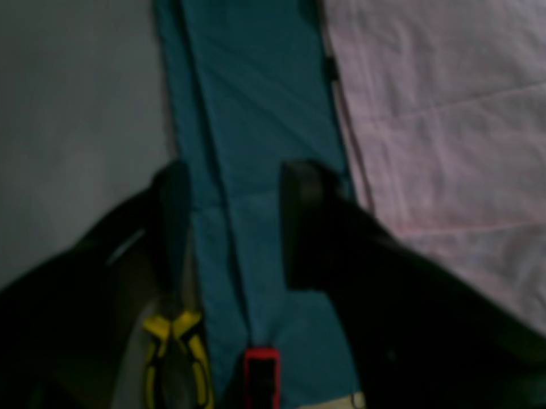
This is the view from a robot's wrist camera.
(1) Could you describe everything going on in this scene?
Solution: Two dark, blurry gripper fingers reach in from the bottom of a dimly lit view. Beyond them lie a teal cloth with creases and a pale pinkish cloth with fold lines, next to a plain grey surface. Near the bottom there are also a black and yellow object and a red and black object, both only partly visible.
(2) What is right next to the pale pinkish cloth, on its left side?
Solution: The teal cloth
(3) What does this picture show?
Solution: It shows a gripper's dark fingers over a teal cloth and a pale pinkish cloth, with a yellow and black item and a red and black item near the bottom.
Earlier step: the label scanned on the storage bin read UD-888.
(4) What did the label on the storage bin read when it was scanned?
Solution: UD-888
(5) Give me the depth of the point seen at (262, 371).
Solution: ~9.6 inches
